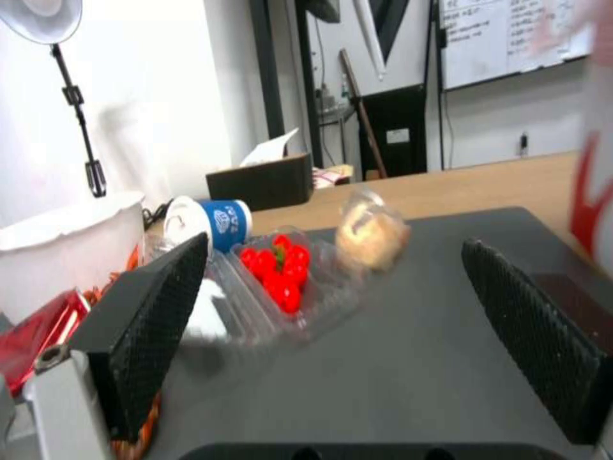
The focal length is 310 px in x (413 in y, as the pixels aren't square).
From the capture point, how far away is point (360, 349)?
0.270 m

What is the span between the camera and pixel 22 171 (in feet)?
3.293

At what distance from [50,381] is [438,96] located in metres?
2.379

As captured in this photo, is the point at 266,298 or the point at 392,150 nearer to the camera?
the point at 266,298

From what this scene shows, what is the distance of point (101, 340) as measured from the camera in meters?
0.071

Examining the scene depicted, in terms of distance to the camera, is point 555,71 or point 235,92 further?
point 555,71

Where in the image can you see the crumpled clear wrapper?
[371, 235]

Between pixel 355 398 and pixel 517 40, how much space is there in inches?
92.70

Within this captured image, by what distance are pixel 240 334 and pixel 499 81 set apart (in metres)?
2.504

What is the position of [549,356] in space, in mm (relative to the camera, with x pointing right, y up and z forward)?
(63, -24, 79)

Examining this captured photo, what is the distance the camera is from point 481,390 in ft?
0.690

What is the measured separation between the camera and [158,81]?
31.57 inches

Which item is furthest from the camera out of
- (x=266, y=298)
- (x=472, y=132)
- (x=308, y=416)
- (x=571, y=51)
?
(x=472, y=132)

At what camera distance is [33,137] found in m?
0.954

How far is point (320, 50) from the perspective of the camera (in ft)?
7.805

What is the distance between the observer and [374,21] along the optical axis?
109.4 centimetres

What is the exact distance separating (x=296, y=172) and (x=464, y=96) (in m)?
2.060

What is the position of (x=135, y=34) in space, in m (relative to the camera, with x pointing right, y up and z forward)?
(-0.436, 0.374, 0.783)
